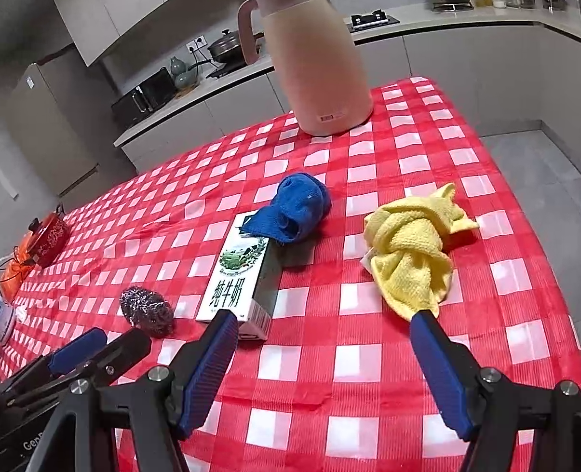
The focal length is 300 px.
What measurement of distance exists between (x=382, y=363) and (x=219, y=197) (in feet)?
1.11

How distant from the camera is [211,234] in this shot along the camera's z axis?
1.257 ft

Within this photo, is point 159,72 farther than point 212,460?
Yes

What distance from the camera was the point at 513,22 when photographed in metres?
0.96

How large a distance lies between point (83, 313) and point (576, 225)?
5.798 feet

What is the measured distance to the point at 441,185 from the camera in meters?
0.28

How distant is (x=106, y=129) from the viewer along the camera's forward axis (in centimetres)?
201.0

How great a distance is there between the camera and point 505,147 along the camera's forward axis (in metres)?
1.42

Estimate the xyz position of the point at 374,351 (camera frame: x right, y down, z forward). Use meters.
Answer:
(0.059, 0.084, 0.197)

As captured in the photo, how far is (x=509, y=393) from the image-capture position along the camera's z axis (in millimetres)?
58

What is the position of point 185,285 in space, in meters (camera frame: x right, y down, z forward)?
(-0.126, 0.058, 0.334)

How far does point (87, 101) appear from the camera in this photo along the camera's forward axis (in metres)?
1.82

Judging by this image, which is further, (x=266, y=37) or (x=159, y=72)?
(x=159, y=72)

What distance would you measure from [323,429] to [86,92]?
269.6 centimetres

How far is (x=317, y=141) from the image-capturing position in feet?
1.43

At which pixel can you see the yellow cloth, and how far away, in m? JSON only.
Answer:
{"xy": [411, 251], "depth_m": 0.196}

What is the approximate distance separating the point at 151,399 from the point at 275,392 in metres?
0.16
